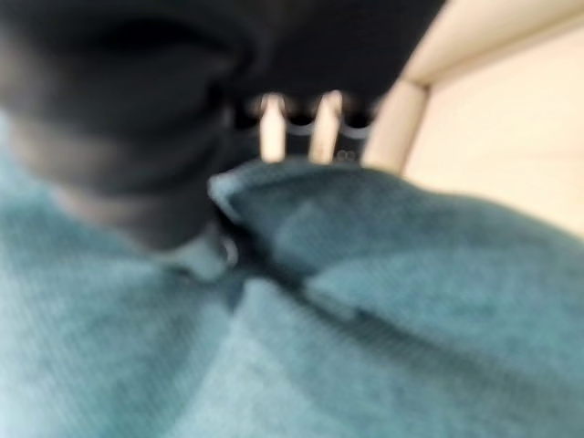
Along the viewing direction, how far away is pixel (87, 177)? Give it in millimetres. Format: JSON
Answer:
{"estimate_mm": 56}
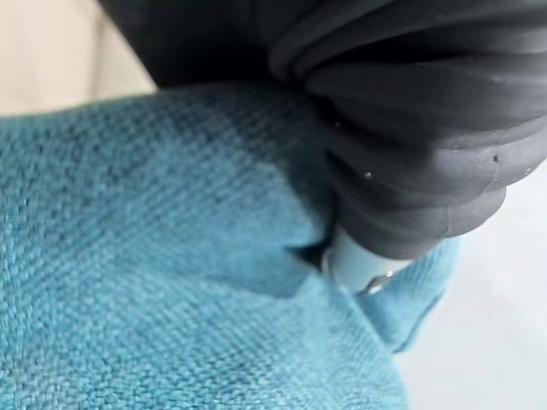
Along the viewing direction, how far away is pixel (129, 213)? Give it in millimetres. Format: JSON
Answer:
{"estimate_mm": 72}
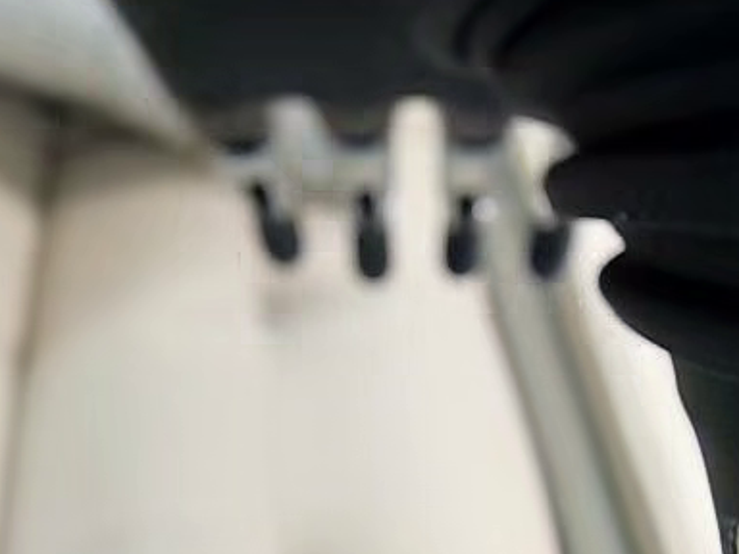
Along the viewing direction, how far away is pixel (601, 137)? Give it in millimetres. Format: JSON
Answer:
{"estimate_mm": 71}
